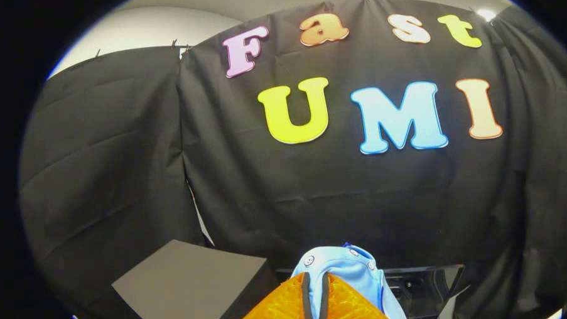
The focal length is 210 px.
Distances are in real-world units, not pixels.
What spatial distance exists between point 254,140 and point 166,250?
0.63m

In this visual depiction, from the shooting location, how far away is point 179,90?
1021 mm

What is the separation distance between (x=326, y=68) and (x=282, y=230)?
873 millimetres

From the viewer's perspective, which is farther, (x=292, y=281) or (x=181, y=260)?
(x=181, y=260)

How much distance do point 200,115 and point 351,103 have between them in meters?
0.72

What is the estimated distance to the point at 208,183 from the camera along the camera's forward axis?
100.3cm

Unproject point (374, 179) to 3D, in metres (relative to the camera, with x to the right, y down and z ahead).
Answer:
(0.352, 0.084, 0.741)

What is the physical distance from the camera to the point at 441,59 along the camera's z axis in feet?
1.79

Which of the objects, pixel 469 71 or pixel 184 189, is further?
pixel 184 189

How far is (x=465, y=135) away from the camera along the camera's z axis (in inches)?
21.59

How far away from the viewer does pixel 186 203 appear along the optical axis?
98.2 centimetres

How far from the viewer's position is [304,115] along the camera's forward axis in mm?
849

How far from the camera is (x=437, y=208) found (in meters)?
0.63

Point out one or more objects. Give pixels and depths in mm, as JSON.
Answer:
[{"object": "flat dark grey board", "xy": [189, 287], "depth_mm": 321}]

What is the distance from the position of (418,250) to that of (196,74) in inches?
60.49

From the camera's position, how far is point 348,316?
66 mm

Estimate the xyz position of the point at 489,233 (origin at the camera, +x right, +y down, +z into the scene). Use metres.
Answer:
(0.924, 0.339, 0.514)

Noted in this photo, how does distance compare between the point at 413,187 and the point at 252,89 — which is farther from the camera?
the point at 252,89
